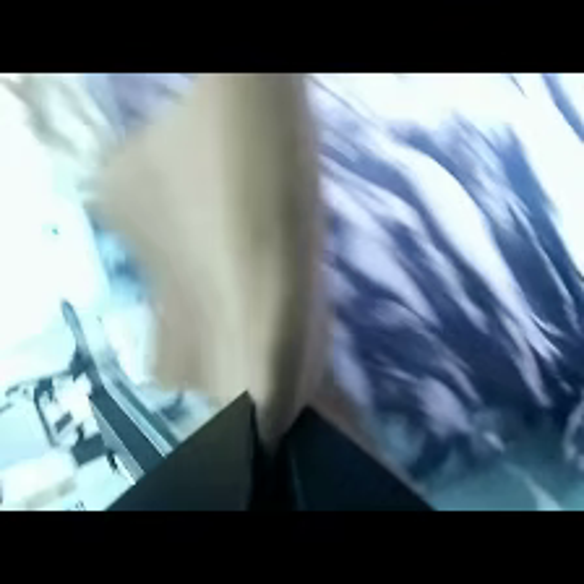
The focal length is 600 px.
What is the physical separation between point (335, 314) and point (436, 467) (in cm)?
9.0

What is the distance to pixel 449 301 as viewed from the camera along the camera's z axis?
0.231 meters

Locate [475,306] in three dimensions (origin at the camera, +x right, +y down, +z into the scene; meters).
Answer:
(0.082, -0.006, 0.221)

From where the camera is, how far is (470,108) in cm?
18.0

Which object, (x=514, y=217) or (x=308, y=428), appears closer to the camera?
(x=308, y=428)

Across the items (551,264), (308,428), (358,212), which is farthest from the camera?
(358,212)

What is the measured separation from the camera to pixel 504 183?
0.184 m

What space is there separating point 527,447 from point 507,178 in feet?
0.351

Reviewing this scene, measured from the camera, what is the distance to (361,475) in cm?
10.8

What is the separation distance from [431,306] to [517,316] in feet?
0.136

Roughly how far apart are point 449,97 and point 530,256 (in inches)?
2.20

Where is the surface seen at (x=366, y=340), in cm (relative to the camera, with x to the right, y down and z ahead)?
(5.6, 0.8, 29.6)

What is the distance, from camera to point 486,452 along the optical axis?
25.3 centimetres

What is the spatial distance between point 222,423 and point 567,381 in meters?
0.130

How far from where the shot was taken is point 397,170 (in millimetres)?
222

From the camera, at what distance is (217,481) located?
4.03 inches

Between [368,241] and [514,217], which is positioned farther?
[368,241]

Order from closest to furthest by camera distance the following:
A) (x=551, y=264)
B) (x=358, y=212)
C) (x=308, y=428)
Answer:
(x=308, y=428), (x=551, y=264), (x=358, y=212)

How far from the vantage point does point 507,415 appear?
233 mm

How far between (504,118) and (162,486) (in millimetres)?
142

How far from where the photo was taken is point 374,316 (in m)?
0.281

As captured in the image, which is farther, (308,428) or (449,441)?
(449,441)

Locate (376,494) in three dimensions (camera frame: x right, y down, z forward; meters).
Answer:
(0.021, 0.029, 0.101)
